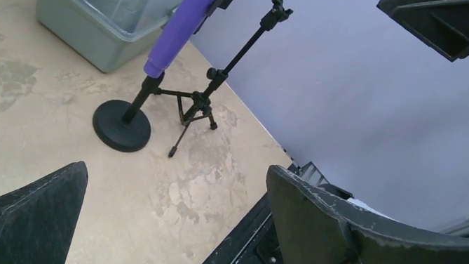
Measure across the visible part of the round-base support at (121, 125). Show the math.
Physical size ≈ 10.7 cm
Edges: (97, 109), (146, 143)
Size in pixels = √((146 − 97)² + (143 − 109)²) = 60 px
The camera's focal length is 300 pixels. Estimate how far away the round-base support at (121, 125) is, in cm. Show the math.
Distance from the camera = focal length × physical size ÷ size in pixels = 300 × 10.7 ÷ 60 = 53.5 cm
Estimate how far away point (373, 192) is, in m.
0.771
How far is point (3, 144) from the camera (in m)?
0.423
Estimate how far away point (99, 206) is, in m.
0.446
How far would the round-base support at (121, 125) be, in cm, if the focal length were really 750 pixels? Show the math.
Distance from the camera = focal length × physical size ÷ size in pixels = 750 × 10.7 ÷ 60 = 133.7 cm
